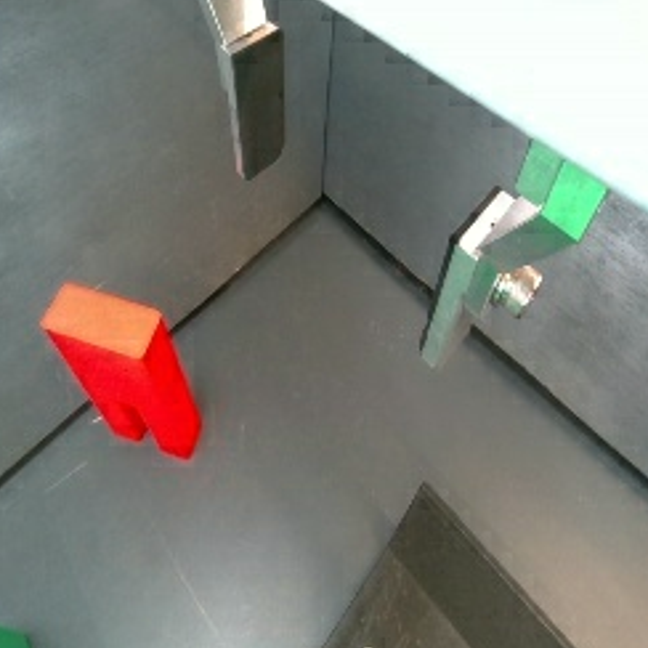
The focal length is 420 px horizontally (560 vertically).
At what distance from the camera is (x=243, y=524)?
275mm

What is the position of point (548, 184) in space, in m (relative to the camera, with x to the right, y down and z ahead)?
(0.052, -0.024, 0.097)

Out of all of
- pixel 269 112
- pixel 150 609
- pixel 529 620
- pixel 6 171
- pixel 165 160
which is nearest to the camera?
pixel 269 112

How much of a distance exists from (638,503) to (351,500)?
7.65 inches

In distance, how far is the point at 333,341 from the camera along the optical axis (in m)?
0.342

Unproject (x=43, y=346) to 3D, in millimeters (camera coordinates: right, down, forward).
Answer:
(-199, 12, 288)

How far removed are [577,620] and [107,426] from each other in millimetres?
328

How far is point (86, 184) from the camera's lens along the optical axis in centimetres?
29.8

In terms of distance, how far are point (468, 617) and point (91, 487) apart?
25.2cm

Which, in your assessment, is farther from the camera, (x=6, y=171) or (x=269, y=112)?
(x=6, y=171)

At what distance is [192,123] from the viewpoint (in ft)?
1.103

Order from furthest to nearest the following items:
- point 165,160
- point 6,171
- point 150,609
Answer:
point 165,160 → point 6,171 → point 150,609

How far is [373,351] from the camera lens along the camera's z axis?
33.8 centimetres

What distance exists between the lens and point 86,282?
0.987 ft

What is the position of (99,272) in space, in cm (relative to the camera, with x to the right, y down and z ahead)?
(-16.8, -2.9, 30.5)

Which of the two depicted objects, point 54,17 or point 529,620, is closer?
point 529,620

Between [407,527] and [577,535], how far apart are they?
0.384ft

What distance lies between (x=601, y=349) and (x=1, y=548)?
0.419 meters

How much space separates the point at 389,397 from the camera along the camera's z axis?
320mm

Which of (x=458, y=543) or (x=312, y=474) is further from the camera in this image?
(x=312, y=474)

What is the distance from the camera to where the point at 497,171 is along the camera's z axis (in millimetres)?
323

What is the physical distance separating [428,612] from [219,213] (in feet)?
0.889

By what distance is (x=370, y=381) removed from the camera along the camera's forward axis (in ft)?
1.069
